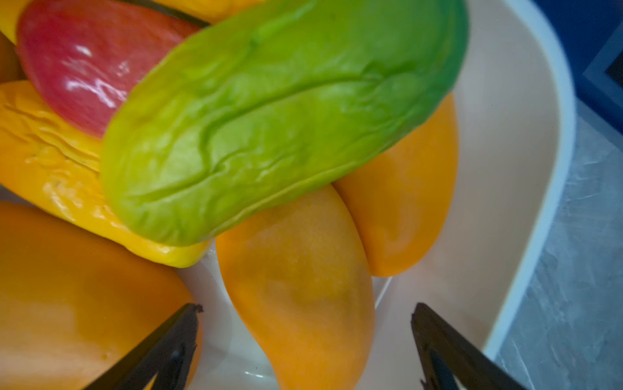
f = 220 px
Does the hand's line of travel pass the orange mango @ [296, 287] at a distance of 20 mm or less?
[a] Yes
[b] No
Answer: [a]
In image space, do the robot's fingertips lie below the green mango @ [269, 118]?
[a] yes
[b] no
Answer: [a]
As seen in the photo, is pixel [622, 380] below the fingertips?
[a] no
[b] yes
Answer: [b]
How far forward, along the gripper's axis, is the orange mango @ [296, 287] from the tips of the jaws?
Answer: 0.8 cm
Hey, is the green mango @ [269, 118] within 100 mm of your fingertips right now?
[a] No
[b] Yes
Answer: [b]
